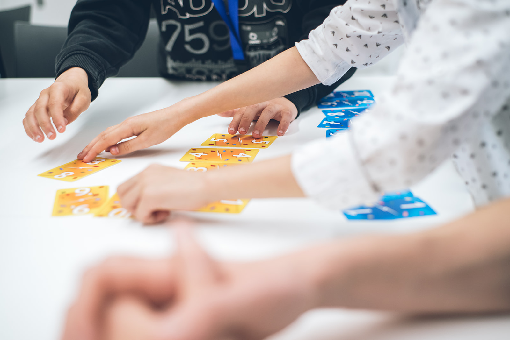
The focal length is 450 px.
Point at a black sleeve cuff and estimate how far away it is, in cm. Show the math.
Location: (85, 65)
Opposite edges: (59, 56), (103, 82)
Size in the image = √((103 - 59)² + (82 - 56)²) = 51 px
Actual size ≈ 6.8 cm
Depth = focal length × actual size / size in the image = 450 × 6.8 / 51 = 60.0 cm
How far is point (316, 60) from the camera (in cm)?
48.5
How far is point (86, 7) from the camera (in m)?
0.686
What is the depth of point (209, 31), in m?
0.732
